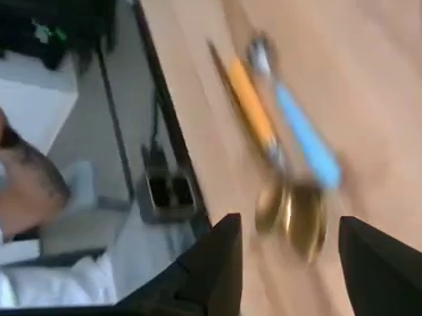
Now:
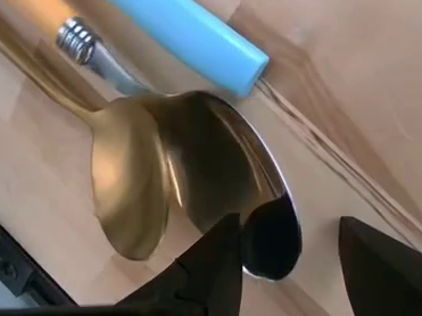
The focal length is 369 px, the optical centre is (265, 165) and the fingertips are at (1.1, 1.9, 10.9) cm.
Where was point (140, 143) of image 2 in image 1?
[278, 192]
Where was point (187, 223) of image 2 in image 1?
[285, 239]
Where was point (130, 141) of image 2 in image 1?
[274, 189]
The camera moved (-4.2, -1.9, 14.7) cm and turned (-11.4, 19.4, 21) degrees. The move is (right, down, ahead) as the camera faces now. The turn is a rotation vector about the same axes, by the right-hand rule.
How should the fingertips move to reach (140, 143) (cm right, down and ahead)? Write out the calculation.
Match in image 1: (278, 192)
Lens distortion: small, but there's too little parallax to triangulate reliably
Depth ~ 11.4 cm
Right of the camera = (x - centre x) * depth / focal length = (140 - 265) * 11.4 / 369 = -3.9 cm
Down from the camera = (y - centre y) * depth / focal length = (143 - 165) * 11.4 / 369 = -0.7 cm
Offset = (right, down, depth) - fingertips = (-3.9, -0.7, 11.4) - (1.1, 1.9, 10.9) = (-5.0, -2.6, 0.5) cm
Between the fingers? no
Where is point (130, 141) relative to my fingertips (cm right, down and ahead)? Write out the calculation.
Match in image 1: (274, 189)
Lens distortion: small, but there's too little parallax to triangulate reliably
Depth ~ 11.5 cm
Right of the camera = (x - centre x) * depth / focal length = (130 - 265) * 11.5 / 369 = -4.2 cm
Down from the camera = (y - centre y) * depth / focal length = (141 - 165) * 11.5 / 369 = -0.7 cm
Offset = (right, down, depth) - fingertips = (-4.2, -0.7, 11.5) - (1.1, 1.9, 10.9) = (-5.3, -2.6, 0.6) cm
Between the fingers? no
